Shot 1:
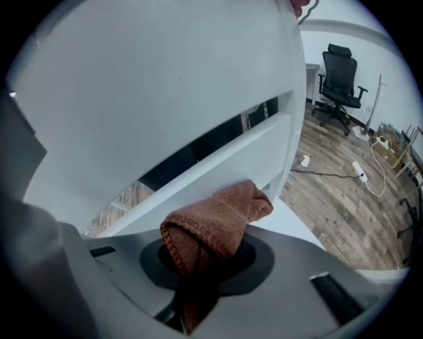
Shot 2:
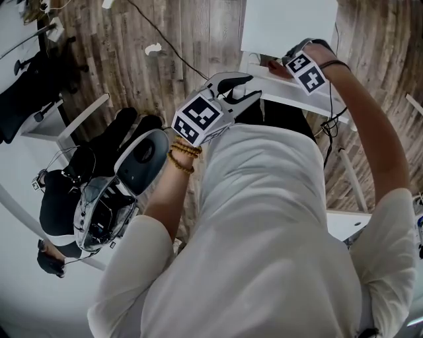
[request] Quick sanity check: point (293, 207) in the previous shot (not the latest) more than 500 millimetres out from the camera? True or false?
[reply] True
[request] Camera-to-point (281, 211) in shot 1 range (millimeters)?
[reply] 277
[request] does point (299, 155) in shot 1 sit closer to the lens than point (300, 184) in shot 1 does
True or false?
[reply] False
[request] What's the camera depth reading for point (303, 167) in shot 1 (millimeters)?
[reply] 707
